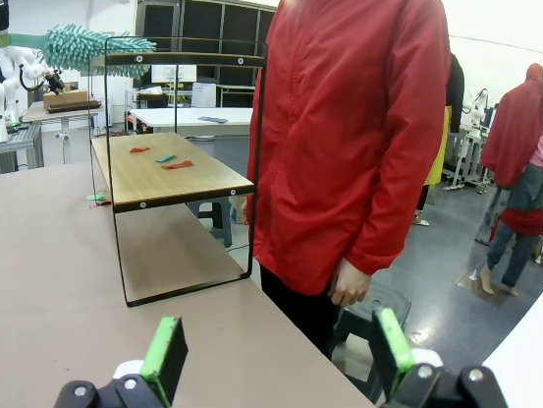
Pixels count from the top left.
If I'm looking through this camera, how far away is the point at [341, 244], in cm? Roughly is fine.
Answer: Approximately 62cm.
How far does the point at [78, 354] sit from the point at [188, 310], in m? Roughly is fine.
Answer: Approximately 0.17m.
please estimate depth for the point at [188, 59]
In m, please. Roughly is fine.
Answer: Approximately 0.40m.
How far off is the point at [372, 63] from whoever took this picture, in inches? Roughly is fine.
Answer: Approximately 21in.
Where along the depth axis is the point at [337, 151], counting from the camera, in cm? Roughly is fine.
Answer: Approximately 58cm.
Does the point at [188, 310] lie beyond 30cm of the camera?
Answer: Yes.
